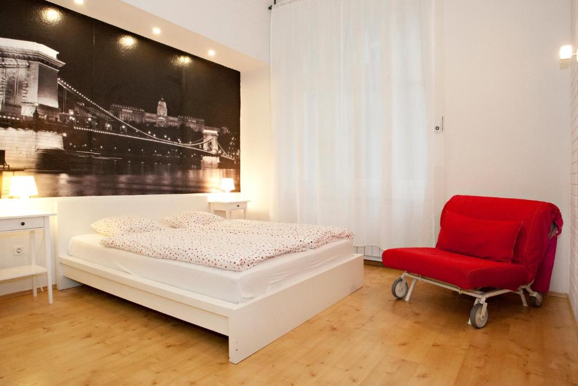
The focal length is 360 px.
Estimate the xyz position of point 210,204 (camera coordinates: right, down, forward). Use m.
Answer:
(-1.00, 0.14, 4.64)

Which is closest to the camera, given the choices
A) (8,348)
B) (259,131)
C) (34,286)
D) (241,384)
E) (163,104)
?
(241,384)

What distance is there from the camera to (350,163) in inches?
165

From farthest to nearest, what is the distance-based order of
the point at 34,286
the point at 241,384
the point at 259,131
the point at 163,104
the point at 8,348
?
the point at 259,131, the point at 163,104, the point at 34,286, the point at 8,348, the point at 241,384

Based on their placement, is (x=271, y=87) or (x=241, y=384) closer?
(x=241, y=384)

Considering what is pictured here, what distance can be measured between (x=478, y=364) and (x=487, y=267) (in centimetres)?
70

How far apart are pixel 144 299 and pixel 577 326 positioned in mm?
2814

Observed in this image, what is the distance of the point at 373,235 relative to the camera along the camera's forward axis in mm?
4102

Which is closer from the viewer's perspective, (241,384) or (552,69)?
(241,384)

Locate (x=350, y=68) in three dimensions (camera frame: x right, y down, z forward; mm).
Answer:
(706, -1431, 4195)

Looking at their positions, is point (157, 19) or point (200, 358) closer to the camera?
point (200, 358)

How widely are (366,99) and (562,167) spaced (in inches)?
76.4

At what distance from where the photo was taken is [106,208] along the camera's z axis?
3508 millimetres

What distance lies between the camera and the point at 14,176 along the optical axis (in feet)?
9.52

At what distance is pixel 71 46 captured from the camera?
3.34m

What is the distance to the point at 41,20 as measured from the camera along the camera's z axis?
314 centimetres

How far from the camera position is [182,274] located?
2.24 meters

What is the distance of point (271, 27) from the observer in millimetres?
4879

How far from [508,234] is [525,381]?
46.0 inches

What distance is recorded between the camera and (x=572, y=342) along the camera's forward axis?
215 centimetres

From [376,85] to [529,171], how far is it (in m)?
1.73

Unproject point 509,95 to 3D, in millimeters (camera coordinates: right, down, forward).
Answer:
(2012, -884, 3316)

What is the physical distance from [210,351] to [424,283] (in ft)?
7.05
